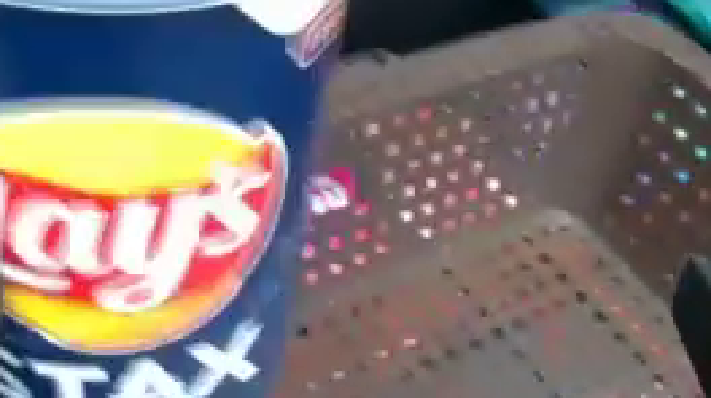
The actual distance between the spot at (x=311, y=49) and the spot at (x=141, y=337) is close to 5 centimetres.
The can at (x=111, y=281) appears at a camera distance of 13 centimetres.
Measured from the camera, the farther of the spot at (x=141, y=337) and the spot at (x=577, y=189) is the spot at (x=577, y=189).
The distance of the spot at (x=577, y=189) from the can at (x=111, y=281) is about 29 centimetres.
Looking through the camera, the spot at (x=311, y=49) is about 12 centimetres away.
